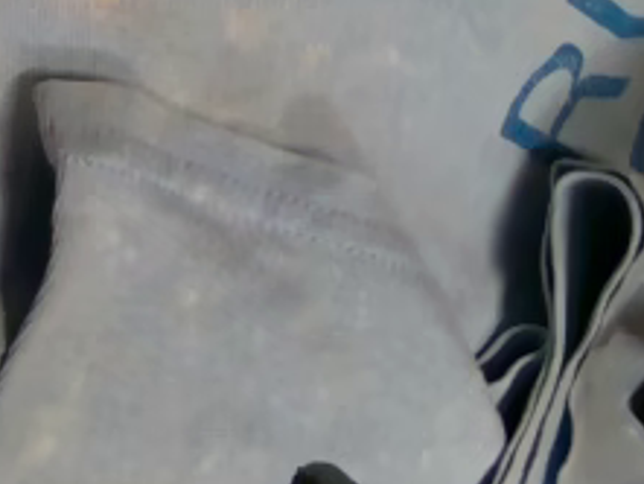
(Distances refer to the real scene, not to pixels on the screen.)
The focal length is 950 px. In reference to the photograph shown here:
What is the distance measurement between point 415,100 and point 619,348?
0.294 feet

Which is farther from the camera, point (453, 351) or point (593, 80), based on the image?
point (593, 80)

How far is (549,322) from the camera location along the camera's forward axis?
0.246 metres

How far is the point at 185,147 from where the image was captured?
0.535 feet

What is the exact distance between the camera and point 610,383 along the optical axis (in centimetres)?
26.0

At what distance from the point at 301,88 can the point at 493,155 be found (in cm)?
6.1

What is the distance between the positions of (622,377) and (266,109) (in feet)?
0.419

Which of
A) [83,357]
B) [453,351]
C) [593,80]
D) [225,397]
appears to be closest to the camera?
[83,357]

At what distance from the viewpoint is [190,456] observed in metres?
0.180

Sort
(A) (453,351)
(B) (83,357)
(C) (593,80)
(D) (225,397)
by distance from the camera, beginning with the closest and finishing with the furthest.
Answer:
(B) (83,357)
(D) (225,397)
(A) (453,351)
(C) (593,80)

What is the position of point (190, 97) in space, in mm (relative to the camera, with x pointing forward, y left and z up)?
(170, 24, 26)

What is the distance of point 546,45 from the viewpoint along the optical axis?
0.227 metres

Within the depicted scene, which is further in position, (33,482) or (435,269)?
(435,269)

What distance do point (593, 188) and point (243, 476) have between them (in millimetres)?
109

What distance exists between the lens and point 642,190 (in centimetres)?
24.4

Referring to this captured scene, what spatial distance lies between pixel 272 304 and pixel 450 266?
0.214 feet

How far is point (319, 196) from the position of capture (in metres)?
0.183

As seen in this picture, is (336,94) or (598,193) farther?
(598,193)

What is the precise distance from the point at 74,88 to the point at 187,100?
0.025 meters

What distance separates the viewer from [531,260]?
0.247m

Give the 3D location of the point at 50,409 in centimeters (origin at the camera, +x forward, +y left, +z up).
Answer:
(15.7, 4.6, -2.9)

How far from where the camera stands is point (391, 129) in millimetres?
208

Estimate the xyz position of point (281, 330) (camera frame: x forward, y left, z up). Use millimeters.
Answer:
(181, 8, -16)
